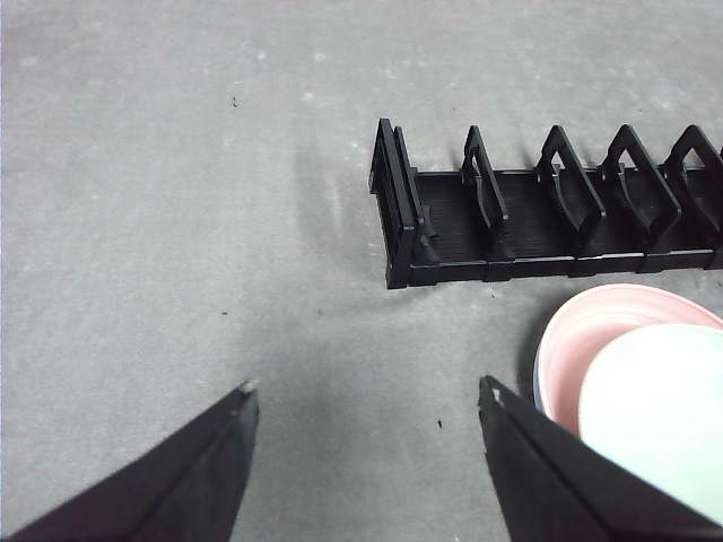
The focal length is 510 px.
Which one's further back, the point at (670, 77) or the black rack at (542, 225)? Tell me briefly.
The point at (670, 77) is the more distant one.

How far is the pink plate at (576, 339) away from the black rack at (542, 225)? Tell me briefly.
Roughly 0.110 meters.

Along the viewing direction, how far away is the pink plate at (576, 339)? Tell me briefly.
Close to 0.412 meters.

How far is the point at (641, 200) away from the point at (3, 58)? Tell me briefly.
It's about 0.655 meters.

How far is the point at (699, 431) from where the picture was taken? Tell me briefly.
Looks like 0.378 meters.

Of the point at (643, 353) and the point at (641, 200), which one is farther from the camera? Tell me briefly.
The point at (641, 200) lies farther out.

